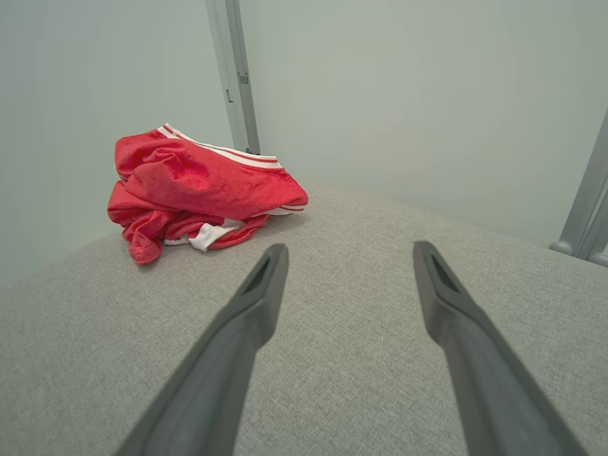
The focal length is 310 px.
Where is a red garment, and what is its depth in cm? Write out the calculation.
Location: (199, 194)
Edge pixels: (108, 203), (282, 168)
Span in the image = √((282 − 108)² + (203 − 168)²) = 177 px
True span ≈ 19.5 cm
Depth = focal length × true span / span in the image = 310 × 19.5 / 177 = 34.2 cm
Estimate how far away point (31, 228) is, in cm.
69.6
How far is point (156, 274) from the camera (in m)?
0.330
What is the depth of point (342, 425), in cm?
19.0
